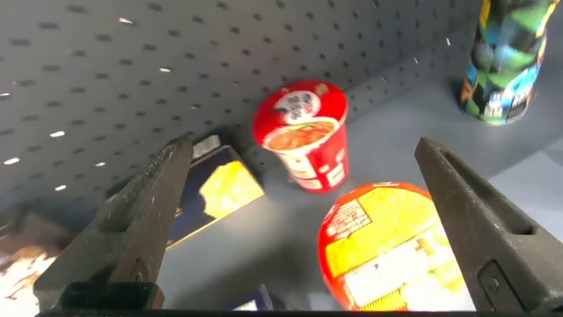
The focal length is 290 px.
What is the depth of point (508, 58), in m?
0.282
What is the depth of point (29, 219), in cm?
29.5
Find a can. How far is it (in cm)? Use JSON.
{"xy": [300, 118], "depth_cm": 30.1}
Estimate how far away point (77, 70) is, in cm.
24.7
